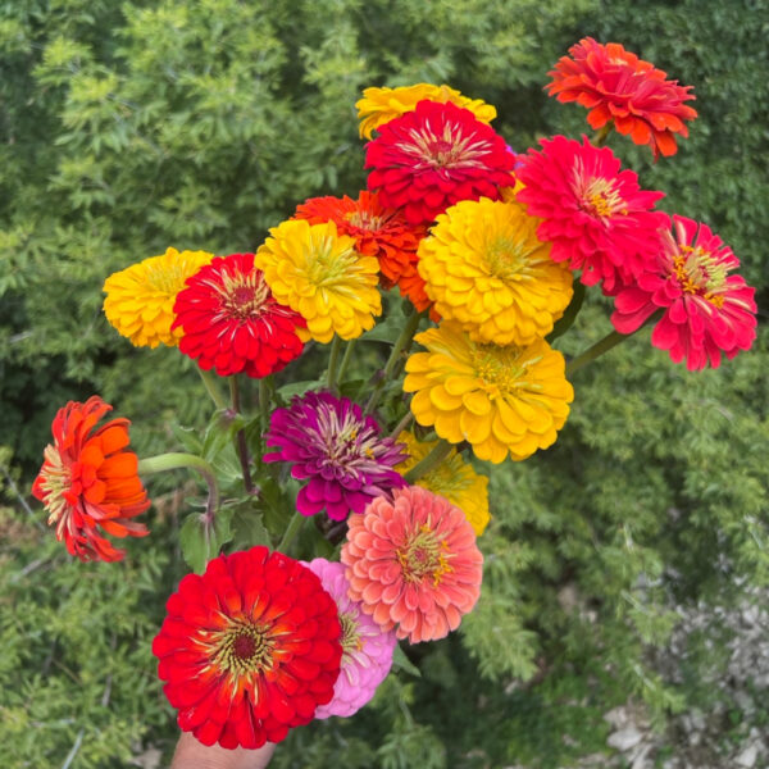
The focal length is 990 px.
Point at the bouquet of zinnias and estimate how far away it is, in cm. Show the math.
Position in the image: (367, 428)
Endpoints: (157, 654), (664, 74)
Span in the image = sqrt((664 - 157)^2 + (654 - 74)^2) = 770 px
Real span: about 44.4 cm
Distance from the camera = focal length * real span / span in the image = 990 * 44.4 / 770 = 57.1 cm
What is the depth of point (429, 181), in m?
0.56
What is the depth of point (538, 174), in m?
0.54
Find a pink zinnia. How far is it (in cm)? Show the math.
Position in the image: (591, 210)
Endpoints: (536, 150), (642, 271)
Span in the image = sqrt((642 - 536)^2 + (271 - 150)^2) = 161 px
Real span: about 8.7 cm
Distance from the camera = focal length * real span / span in the image = 990 * 8.7 / 161 = 53.5 cm
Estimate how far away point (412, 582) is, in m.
0.58
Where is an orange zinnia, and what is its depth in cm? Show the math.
Position in the image: (91, 481)
Endpoints: (81, 404), (100, 559)
Span in the image = sqrt((100 - 81)^2 + (559 - 404)^2) = 156 px
Real span: about 8.4 cm
Distance from the camera = focal length * real span / span in the image = 990 * 8.4 / 156 = 53.3 cm
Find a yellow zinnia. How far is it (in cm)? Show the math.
Position in the image: (488, 392)
Endpoints: (406, 367), (567, 415)
Span in the image = sqrt((567 - 406)^2 + (415 - 367)^2) = 168 px
Real span: about 9.3 cm
Distance from the camera = focal length * real span / span in the image = 990 * 9.3 / 168 = 54.8 cm
